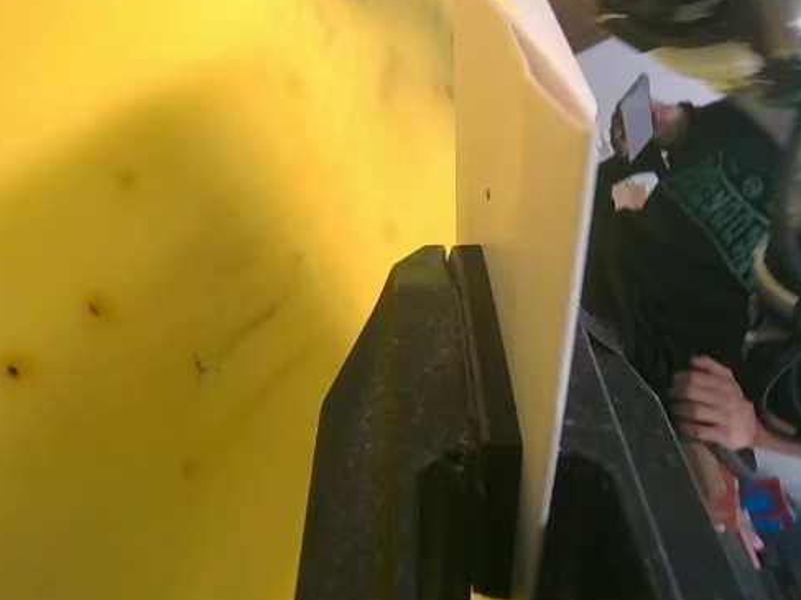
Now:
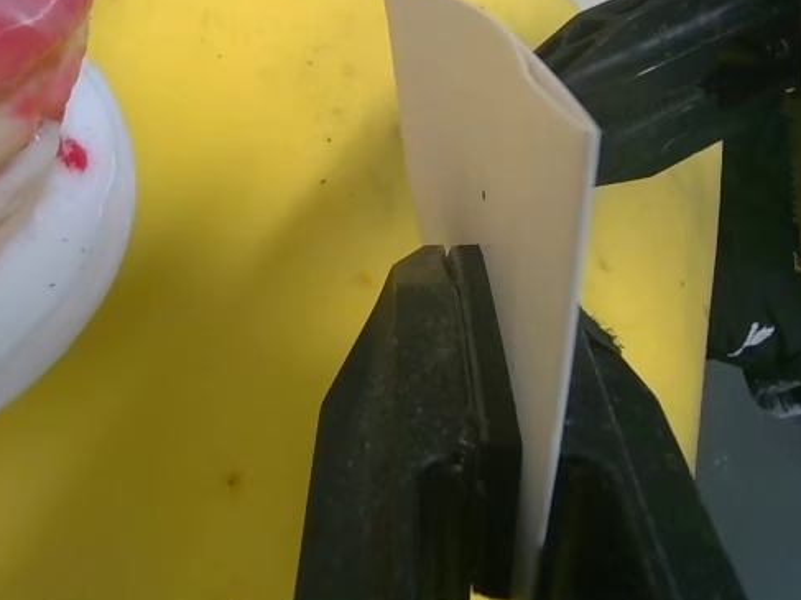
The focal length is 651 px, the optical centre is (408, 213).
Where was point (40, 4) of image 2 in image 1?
out of view
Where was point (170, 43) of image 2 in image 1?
out of view
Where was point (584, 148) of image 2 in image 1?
on the gripper
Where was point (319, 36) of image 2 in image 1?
out of view
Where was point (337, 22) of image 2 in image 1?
out of view
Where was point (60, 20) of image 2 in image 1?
out of view
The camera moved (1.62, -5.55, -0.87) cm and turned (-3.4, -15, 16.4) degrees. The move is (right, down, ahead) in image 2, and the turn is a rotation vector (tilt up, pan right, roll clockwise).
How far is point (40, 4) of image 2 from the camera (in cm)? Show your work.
In image 1: out of view, so can't triangulate
Estimated depth ≈ 9.3 cm
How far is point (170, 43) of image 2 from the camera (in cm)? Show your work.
In image 1: out of view, so can't triangulate
Estimated depth ≈ 18.4 cm
